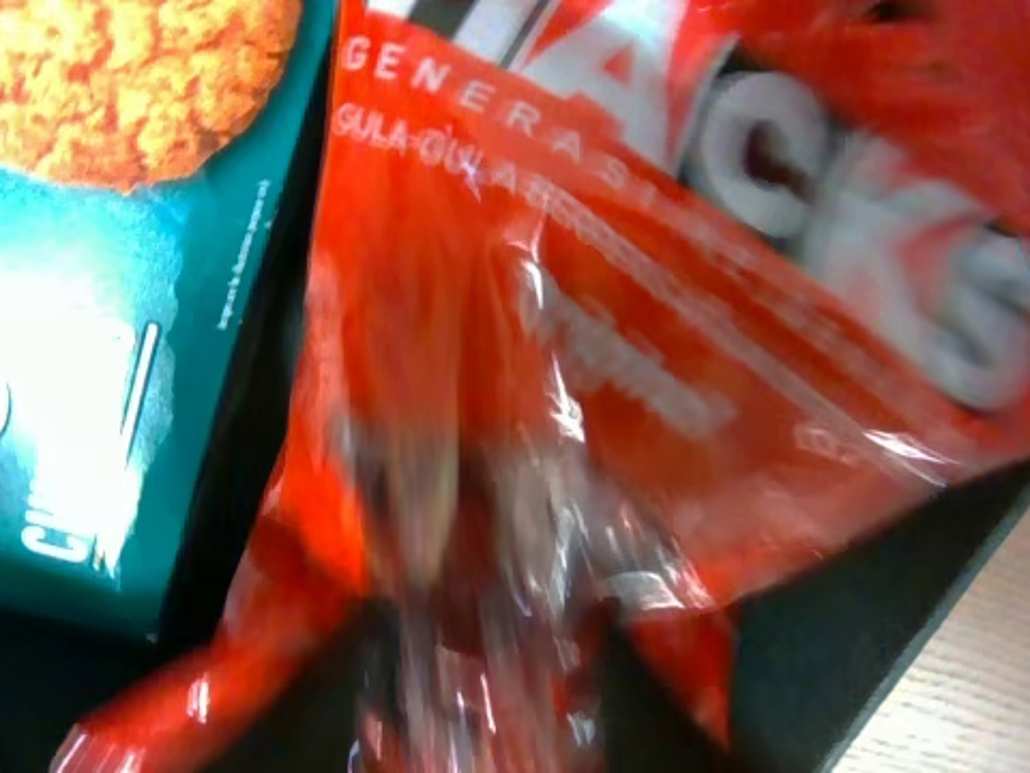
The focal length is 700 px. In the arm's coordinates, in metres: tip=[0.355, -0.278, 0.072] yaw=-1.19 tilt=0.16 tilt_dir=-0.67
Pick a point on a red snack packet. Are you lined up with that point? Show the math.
Red snack packet: pixel (732, 275)
Where the gripper would land: (465, 633)
Gap right in the image ≈ 0.030 m
Gap up in the image ≈ 0.050 m
Image right, in the arm's axes = (cos(yaw), sin(yaw)) = (cos(-1.19), sin(-1.19)) = (0.372, -0.928)
Image up, in the arm's axes = (-sin(yaw), cos(yaw)) = (0.928, 0.372)
Move = gap right × image right + gap up × image up = 0.030 × (0.372, -0.928) + 0.050 × (0.928, 0.372) = (0.058, -0.009) m
Target = tip + move = (0.355, -0.278) + (0.058, -0.009) = (0.413, -0.287) m
Length of the move = √(0.058² + (-0.009)²) = 0.059 m
Lined up (within 0.02 m)? 0.059 ≥ 0.02, so no
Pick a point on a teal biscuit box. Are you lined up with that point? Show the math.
Teal biscuit box: pixel (11, 303)
Where the gripper would land: (465, 633)
Gap right in the image ≈ -0.066 m
Gap up in the image ≈ 0.038 m
Image right, in the arm's axes = (cos(yaw), sin(yaw)) = (cos(-1.19), sin(-1.19)) = (0.372, -0.928)
Image up, in the arm's axes = (-sin(yaw), cos(yaw)) = (0.928, 0.372)
Move = gap right × image right + gap up × image up = -0.066 × (0.372, -0.928) + 0.038 × (0.928, 0.372) = (0.011, 0.075) m
Target = tip + move = (0.355, -0.278) + (0.011, 0.075) = (0.366, -0.203) m
Length of the move = √(0.011² + 0.075²) = 0.076 m
Lined up (within 0.02 m)? 0.076 ≥ 0.02, so no
